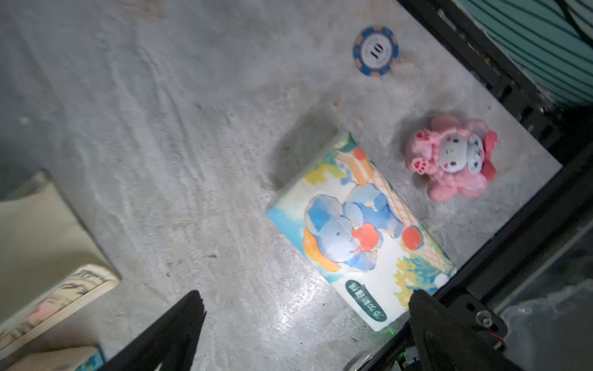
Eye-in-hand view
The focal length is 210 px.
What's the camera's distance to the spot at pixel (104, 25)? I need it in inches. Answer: approximately 8 in
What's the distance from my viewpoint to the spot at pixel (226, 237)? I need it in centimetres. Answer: approximately 24 cm
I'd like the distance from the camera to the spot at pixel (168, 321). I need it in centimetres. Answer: approximately 8 cm
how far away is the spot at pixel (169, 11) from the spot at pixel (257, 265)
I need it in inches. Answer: approximately 10 in
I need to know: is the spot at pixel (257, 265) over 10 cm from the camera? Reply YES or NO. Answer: YES
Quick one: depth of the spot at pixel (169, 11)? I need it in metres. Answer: approximately 0.20 m
